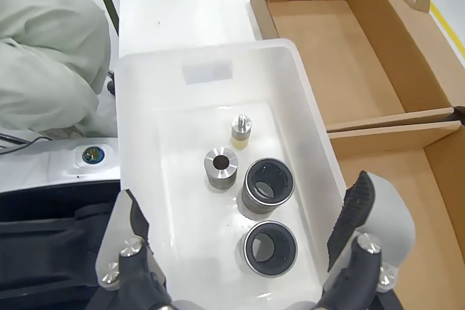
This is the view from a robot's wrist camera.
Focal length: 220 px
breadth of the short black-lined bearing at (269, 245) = 52 millimeters
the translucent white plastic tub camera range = 286 millimeters
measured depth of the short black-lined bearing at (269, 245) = 232 millimeters
